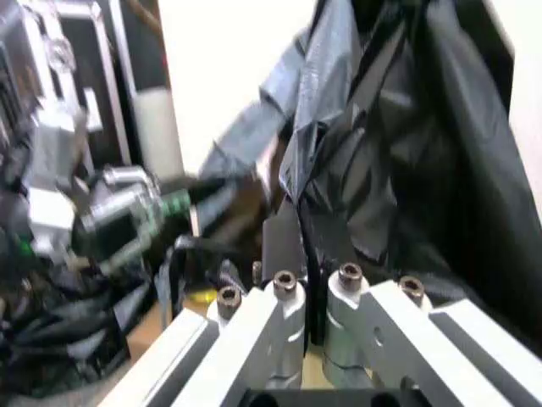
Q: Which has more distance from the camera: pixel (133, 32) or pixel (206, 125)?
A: pixel (133, 32)
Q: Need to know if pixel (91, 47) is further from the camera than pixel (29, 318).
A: yes
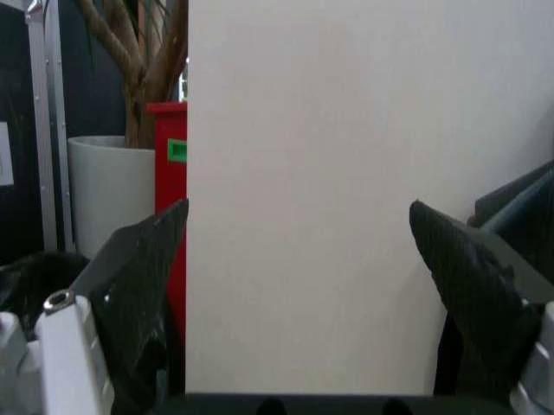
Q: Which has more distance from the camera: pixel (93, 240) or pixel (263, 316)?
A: pixel (93, 240)
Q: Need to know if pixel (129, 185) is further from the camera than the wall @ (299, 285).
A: yes
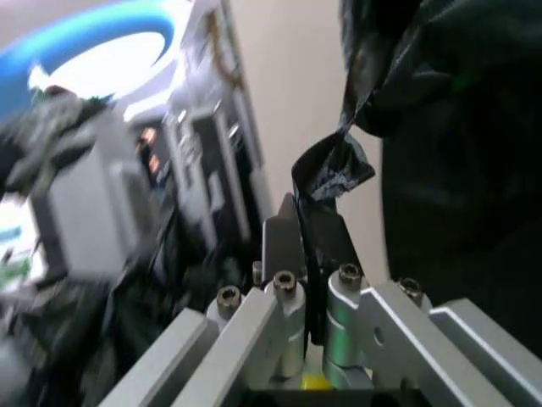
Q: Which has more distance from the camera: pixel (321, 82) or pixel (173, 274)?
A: pixel (173, 274)
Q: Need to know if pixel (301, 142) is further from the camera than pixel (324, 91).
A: yes
